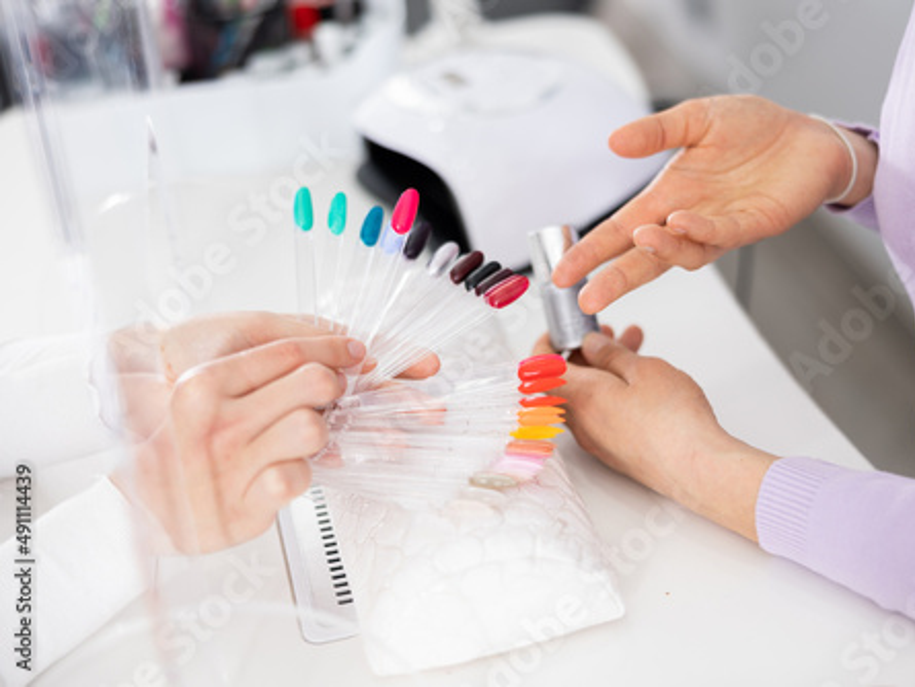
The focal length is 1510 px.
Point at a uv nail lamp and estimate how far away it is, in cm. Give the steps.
Position in the image: (502, 145)
Edge pixels: (356, 128), (661, 159)
Size in pixels = √((661 - 356)² + (159 - 128)²) = 307 px
Actual size ≈ 22.6 cm
Depth = focal length · actual size / size in pixels = 1510 · 22.6 / 307 = 111.2 cm
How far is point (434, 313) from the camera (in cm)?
84.3
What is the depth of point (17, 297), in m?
1.073
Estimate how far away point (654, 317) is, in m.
1.017
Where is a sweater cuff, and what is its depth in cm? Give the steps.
Position in the image: (790, 504)
Edge pixels: (772, 552), (807, 459)
Size in pixels = √((807 - 772)² + (552 - 459)²) = 99 px
Actual size ≈ 5.1 cm
Depth = focal length · actual size / size in pixels = 1510 · 5.1 / 99 = 77.8 cm
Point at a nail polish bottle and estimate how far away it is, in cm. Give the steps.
Position in the image: (556, 297)
Edge pixels: (545, 227), (572, 348)
Size in pixels = √((572 - 545)² + (348 - 227)²) = 124 px
Actual size ≈ 7.5 cm
Depth = focal length · actual size / size in pixels = 1510 · 7.5 / 124 = 91.3 cm
